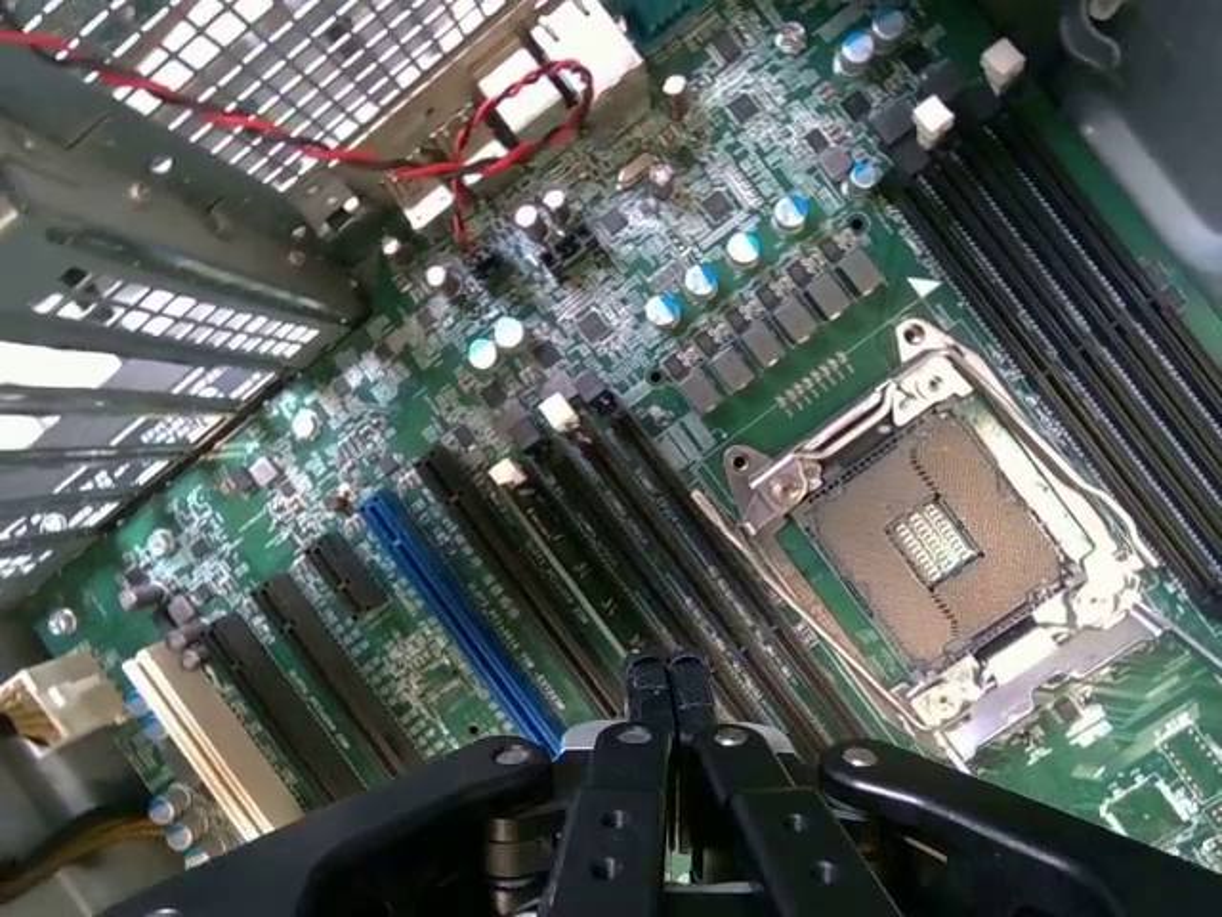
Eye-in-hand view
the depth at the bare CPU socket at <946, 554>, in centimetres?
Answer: 19.7 centimetres.
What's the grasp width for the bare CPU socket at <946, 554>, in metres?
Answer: 0.048 metres.
